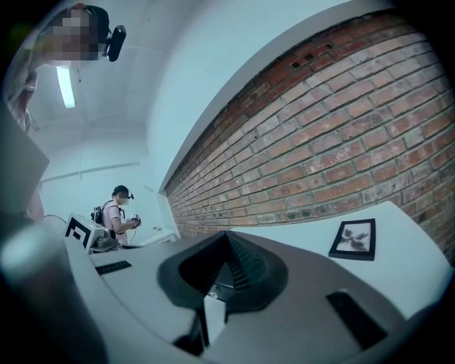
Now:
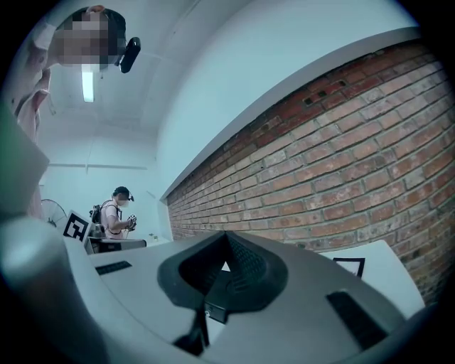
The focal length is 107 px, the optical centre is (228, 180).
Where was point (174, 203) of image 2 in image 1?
[173, 193]
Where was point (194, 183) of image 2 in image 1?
[189, 167]
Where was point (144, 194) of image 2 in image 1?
[142, 189]
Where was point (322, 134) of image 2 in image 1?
[313, 95]
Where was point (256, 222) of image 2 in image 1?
[256, 195]
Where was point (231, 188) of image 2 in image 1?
[226, 165]
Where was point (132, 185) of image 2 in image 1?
[129, 183]
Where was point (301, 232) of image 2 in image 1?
[304, 198]
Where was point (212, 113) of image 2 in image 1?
[197, 90]
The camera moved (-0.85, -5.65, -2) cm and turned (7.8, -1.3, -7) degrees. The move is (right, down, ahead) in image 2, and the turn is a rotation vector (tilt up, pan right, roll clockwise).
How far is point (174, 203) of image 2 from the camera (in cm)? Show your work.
In image 1: (173, 193)
Lens distortion: small
Corrected for the turn = (173, 193) rotated by (-7.8, 1.3, 7) degrees = (173, 201)
Shift in y = 201 - 203 = -2 px, too small to triangulate
Depth ≈ 152.5 cm
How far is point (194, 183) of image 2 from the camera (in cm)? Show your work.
In image 1: (189, 167)
Lens distortion: small
Corrected for the turn = (189, 167) rotated by (-7.8, 1.3, 7) degrees = (193, 177)
Shift in y = 177 - 183 = -6 px, too small to triangulate
Depth ≈ 103.6 cm
